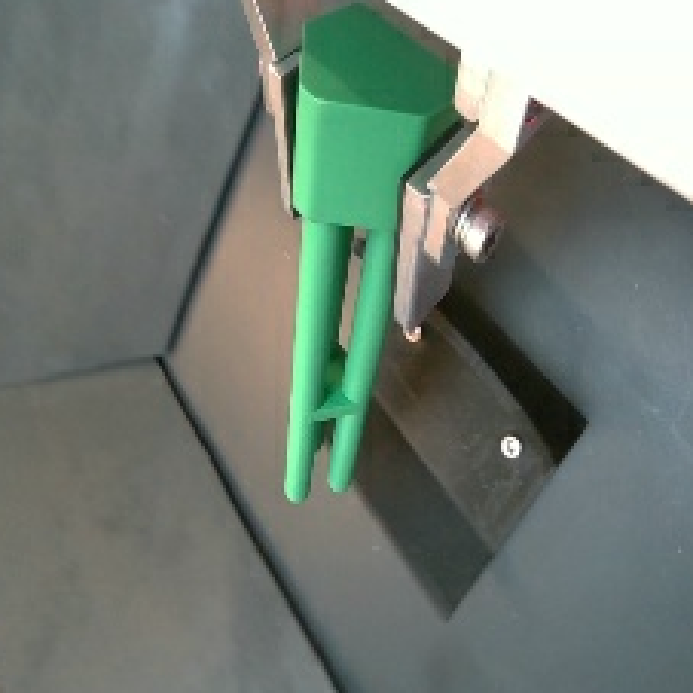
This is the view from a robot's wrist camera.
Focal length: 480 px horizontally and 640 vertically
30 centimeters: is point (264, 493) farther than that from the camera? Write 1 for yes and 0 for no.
1
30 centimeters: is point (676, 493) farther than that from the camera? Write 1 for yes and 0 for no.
0
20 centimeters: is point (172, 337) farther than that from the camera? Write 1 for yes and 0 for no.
1
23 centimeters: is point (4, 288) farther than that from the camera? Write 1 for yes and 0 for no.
1
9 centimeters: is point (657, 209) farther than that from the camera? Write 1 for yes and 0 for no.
1
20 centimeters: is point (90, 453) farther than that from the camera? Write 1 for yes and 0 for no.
1
